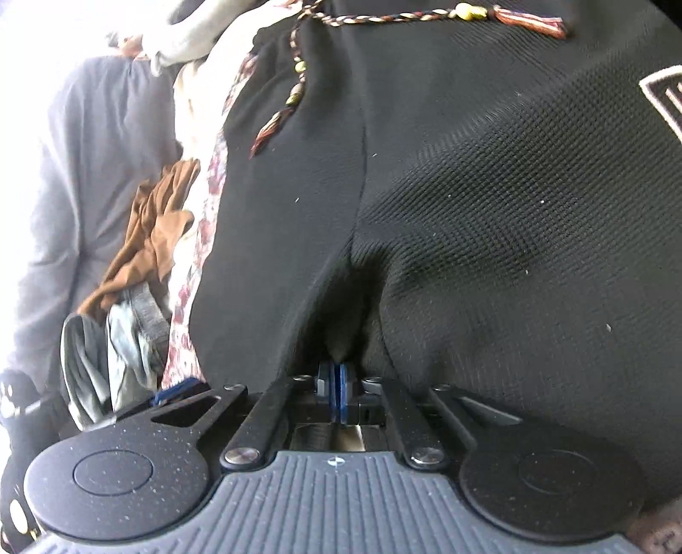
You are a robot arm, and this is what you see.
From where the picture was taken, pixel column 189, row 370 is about 33.1 cm away.
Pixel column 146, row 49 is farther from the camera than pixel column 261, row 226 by 16.2 cm.
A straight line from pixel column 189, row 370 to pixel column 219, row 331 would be 10.5 cm long.
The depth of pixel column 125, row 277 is 43.4 cm.
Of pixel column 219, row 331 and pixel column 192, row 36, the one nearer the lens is pixel column 219, row 331.
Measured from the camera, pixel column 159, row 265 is 45.9 cm away.
